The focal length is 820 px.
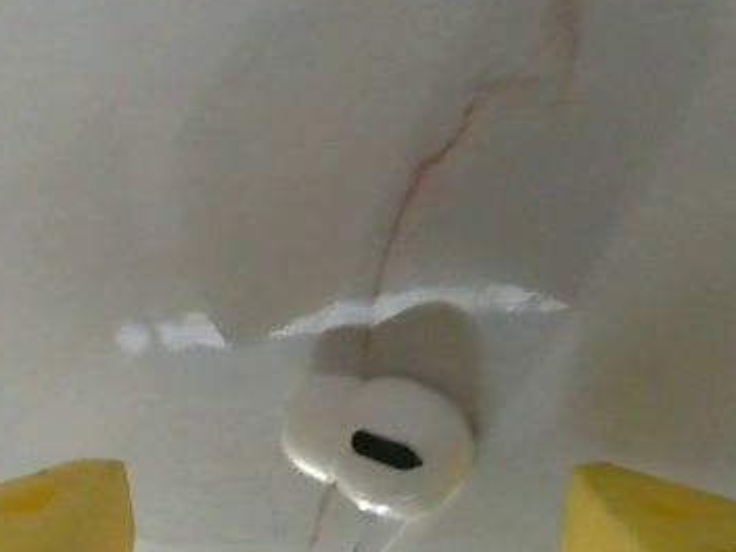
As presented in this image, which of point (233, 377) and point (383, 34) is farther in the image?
point (233, 377)

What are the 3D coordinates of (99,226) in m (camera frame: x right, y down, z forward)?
(-0.033, -0.006, 0.098)

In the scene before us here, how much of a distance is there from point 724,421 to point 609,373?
0.014 meters

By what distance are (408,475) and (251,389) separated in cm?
2.3

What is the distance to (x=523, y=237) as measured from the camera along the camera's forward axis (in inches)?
3.50

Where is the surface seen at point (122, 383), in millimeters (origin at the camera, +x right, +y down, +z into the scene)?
(-33, 14, 111)

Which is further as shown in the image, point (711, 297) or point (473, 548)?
point (473, 548)

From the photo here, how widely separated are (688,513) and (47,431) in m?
0.086

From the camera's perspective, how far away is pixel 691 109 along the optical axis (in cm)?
7.9

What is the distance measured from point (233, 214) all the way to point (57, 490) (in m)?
0.034

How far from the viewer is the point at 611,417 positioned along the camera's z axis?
0.325 ft

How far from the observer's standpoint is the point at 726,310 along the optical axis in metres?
0.089

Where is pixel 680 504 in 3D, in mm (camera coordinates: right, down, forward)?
(30, 22, 82)

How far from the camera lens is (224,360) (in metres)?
0.106

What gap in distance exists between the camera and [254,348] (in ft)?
0.341

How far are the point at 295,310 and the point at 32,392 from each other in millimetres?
44

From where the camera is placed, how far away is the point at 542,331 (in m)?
0.095

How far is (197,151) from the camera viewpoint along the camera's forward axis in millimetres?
91

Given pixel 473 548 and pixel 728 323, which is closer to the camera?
pixel 728 323

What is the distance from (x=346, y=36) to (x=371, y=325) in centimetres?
3.5

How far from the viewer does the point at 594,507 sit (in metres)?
0.085
